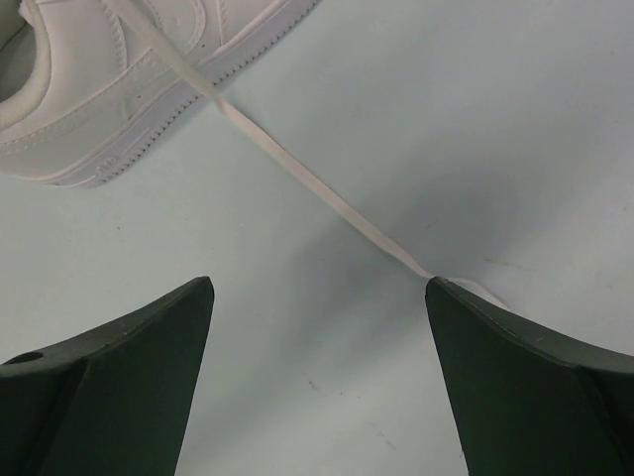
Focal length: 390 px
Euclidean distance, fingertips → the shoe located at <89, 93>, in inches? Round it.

5 in.

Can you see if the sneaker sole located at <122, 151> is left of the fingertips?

Yes.

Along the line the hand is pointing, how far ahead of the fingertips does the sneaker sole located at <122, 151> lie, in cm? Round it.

11 cm.

